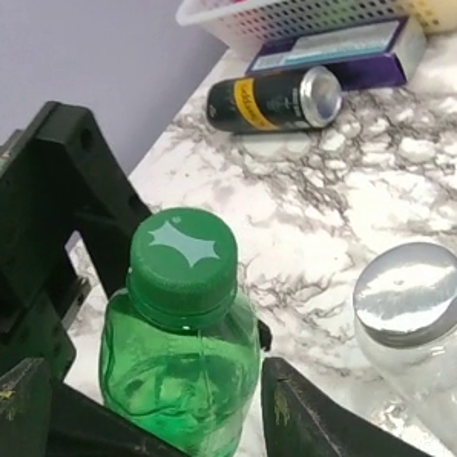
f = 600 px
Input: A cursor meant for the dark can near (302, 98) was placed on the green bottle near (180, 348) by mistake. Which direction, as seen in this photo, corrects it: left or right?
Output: right
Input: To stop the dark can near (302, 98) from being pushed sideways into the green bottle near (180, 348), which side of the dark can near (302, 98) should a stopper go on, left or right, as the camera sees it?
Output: left
